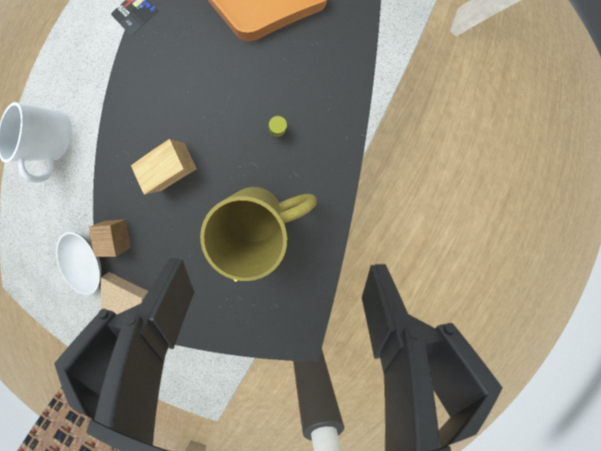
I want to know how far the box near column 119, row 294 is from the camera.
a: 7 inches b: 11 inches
b
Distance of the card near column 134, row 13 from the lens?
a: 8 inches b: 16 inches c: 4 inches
a
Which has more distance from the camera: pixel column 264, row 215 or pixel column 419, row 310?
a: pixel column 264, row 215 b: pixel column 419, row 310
b
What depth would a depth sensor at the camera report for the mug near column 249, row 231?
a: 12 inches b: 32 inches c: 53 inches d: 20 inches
a
